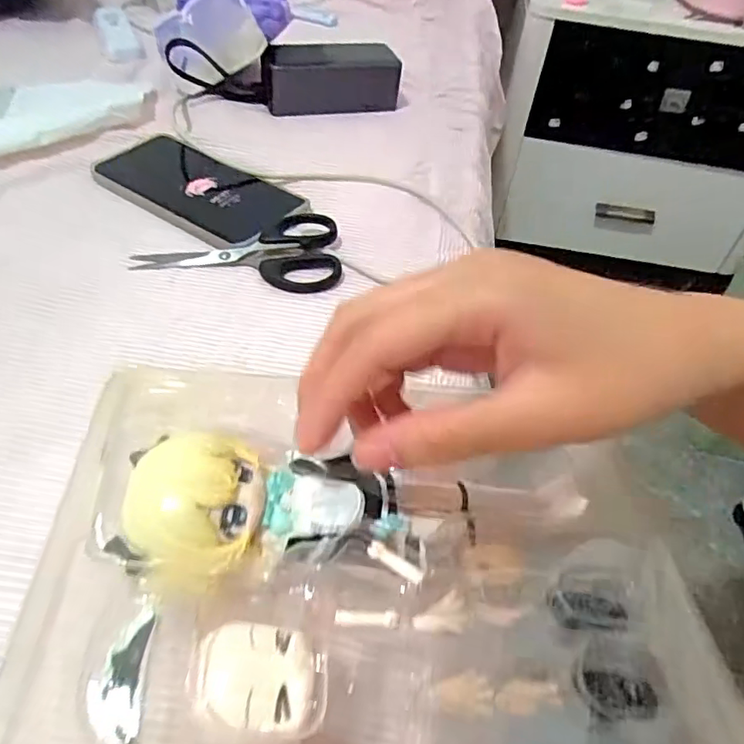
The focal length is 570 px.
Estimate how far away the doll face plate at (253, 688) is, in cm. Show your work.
Endpoints: (194, 682), (326, 682)
Actual span ≈ 3.7 cm
Span in pixels = 326 - 194 = 132 px
Distance = focal length * actual span / span in pixels = 570 * 3.7 / 132 = 16.0 cm
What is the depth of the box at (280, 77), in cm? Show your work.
Endpoints: (169, 68), (401, 74)
Actual span ≈ 22.0 cm
Span in pixels = sqrt((401 - 169)^2 + (74 - 68)^2) = 232 px
Distance = focal length * actual span / span in pixels = 570 * 22.0 / 232 = 54.1 cm
